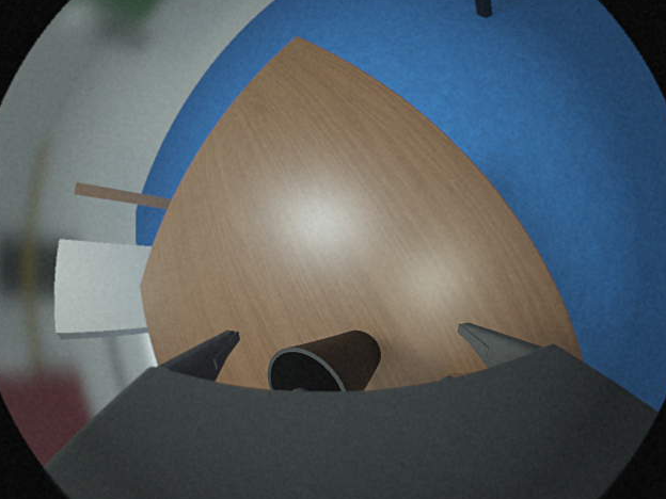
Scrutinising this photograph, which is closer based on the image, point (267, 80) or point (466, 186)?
point (466, 186)

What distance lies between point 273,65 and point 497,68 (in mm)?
1187

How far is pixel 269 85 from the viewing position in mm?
310

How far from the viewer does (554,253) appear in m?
0.591

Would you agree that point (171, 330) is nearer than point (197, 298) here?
No

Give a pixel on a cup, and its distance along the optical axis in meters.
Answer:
[335, 354], 0.136 meters

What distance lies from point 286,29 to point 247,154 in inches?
101.40

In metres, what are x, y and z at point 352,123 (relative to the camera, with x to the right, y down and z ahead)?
(0.022, -0.140, 0.222)

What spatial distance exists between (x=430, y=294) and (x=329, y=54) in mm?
347

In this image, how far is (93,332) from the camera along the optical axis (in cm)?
64.8

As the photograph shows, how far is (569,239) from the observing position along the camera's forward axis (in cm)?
55.2

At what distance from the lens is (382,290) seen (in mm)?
197

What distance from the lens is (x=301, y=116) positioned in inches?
10.32

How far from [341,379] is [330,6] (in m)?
2.723

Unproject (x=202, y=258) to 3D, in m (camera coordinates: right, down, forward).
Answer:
(-0.238, 0.017, 0.364)

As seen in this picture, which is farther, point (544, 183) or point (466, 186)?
point (544, 183)

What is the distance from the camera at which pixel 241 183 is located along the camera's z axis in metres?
0.314

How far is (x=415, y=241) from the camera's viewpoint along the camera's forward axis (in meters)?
0.184
